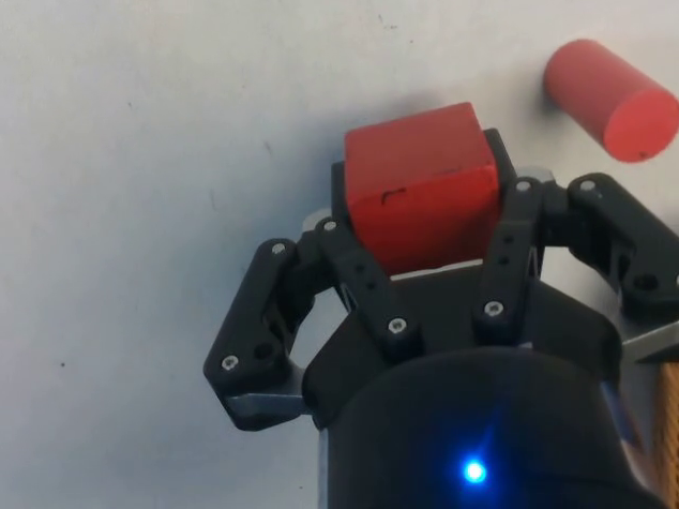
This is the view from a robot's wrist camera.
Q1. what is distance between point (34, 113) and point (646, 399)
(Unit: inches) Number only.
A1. 14.8

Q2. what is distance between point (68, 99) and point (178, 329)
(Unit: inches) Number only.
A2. 5.1

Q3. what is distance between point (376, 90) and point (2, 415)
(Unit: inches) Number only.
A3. 10.8

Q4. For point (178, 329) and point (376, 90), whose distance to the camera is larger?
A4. point (178, 329)

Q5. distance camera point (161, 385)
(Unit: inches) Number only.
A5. 14.4

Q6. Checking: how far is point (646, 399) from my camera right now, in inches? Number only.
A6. 16.1

